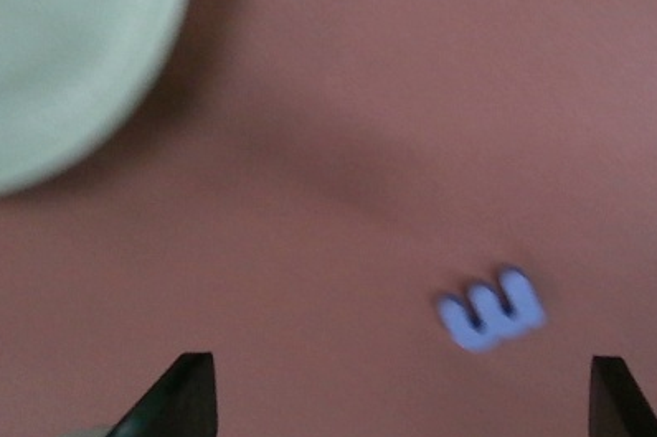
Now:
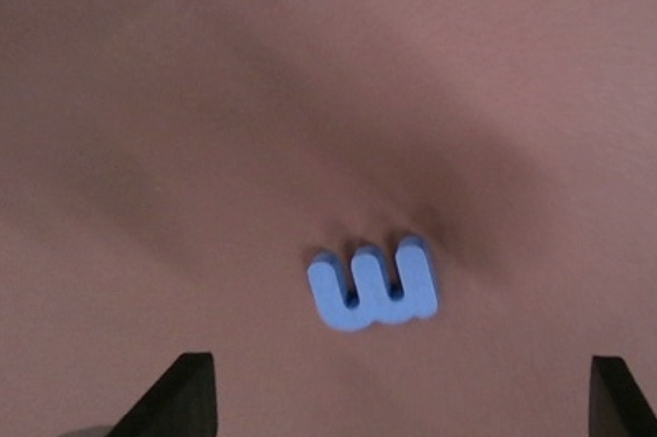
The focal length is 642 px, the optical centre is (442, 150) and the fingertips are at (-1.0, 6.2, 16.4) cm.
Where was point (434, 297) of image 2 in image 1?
[541, 310]
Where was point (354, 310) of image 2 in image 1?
[481, 332]
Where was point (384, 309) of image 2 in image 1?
[504, 327]
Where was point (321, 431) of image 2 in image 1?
[471, 433]
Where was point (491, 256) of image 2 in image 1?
[573, 271]
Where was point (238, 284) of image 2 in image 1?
[386, 332]
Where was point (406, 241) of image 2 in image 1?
[507, 271]
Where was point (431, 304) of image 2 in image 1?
[540, 316]
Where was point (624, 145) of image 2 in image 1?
[649, 165]
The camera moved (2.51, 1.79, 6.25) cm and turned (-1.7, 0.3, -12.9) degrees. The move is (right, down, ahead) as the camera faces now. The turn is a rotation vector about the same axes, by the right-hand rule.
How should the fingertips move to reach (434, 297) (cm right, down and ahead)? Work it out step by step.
In image 1: (541, 310)
Lens distortion: small
Without the rotation = (541, 310) rotated by (1.7, -0.3, 12.9) degrees = (501, 307)
Parallax in x = 501 - 434 = 67 px
Pixels from centre = 501 - 442 = 59 px
Depth = (focal length * move right - pixels from centre * move ahead) / parallax = (642 * 2.51 - 59 * 6.25) / 67 = (1611.42 - 368.75) / 67 = 1242.67 / 67 = 18.5 cm
Right of the camera = (x - centre x) * depth / focal length = (434 - 442) * 18.5 / 642 = -0.2 cm
Down from the camera = (y - centre y) * depth / focal length = (297 - 150) * 18.5 / 642 = 4.2 cm
From the fingertips = (right, down, depth) - fingertips = (-0.2, 4.2, 18.5) - (-1.0, 6.2, 16.4) = (0.8, -2.0, 2.1) cm
Would closing now pinch that exact spot? no
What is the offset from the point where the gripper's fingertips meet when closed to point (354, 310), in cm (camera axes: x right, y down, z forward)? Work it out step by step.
In image 1: (481, 332)
Lens distortion: small
Without the rotation = (481, 332) rotated by (1.7, -0.3, 12.9) degrees = (438, 315)
Parallax in x = 438 - 354 = 84 px
Pixels from centre = 438 - 442 = -4 px
Depth = (focal length * move right - pixels from centre * move ahead) / parallax = (642 * 2.51 - (-4) * 6.25) / 84 = (1611.42 - (-25)) / 84 = 1636.42 / 84 = 19.5 cm
Right of the camera = (x - centre x) * depth / focal length = (354 - 442) * 19.5 / 642 = -2.7 cm
Down from the camera = (y - centre y) * depth / focal length = (310 - 150) * 19.5 / 642 = 4.9 cm
From the fingertips = (right, down, depth) - fingertips = (-2.7, 4.9, 19.5) - (-1.0, 6.2, 16.4) = (-1.7, -1.3, 3.1) cm
Would closing now pinch that exact spot? no
